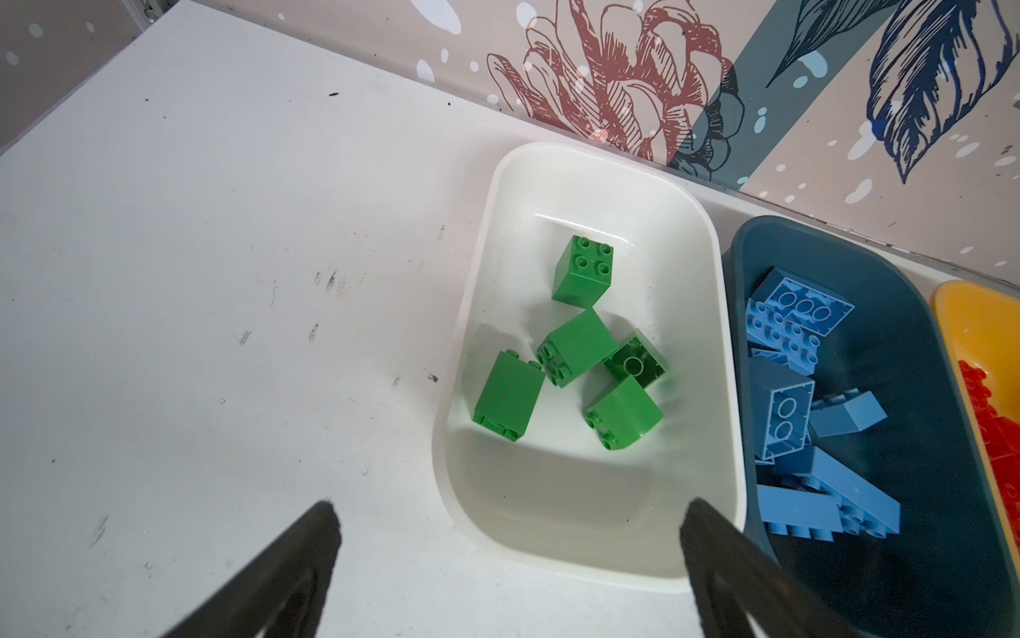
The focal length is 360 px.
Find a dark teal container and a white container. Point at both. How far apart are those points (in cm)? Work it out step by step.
Dark teal container: pixel (929, 581), depth: about 22.0 cm
White container: pixel (575, 508), depth: about 22.6 cm
Difference across the image: about 22.0 cm
Depth difference = 22.6 - 22.0 = 0.6 cm
Total distance = sqrt(difference across the image^2 + depth difference^2) = sqrt(22.0^2 + 0.6^2) = 22.0 cm
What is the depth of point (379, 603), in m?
0.19
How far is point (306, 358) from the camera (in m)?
0.23
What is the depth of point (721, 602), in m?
0.08
